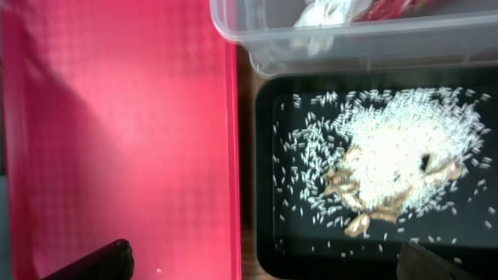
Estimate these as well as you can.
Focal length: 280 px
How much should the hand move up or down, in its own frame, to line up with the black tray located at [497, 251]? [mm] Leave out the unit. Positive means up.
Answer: -115
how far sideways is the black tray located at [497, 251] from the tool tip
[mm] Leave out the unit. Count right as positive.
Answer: +212
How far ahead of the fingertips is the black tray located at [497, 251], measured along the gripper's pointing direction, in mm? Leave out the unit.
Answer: 119
